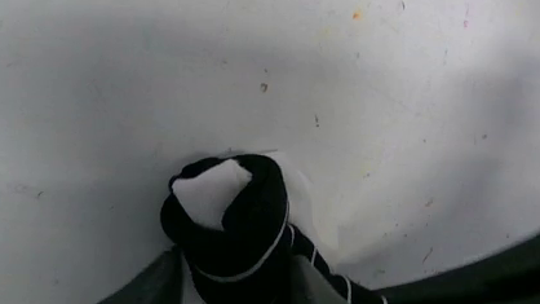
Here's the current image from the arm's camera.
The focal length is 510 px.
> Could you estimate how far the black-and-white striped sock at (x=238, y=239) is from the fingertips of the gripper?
Distance is 0.5in.
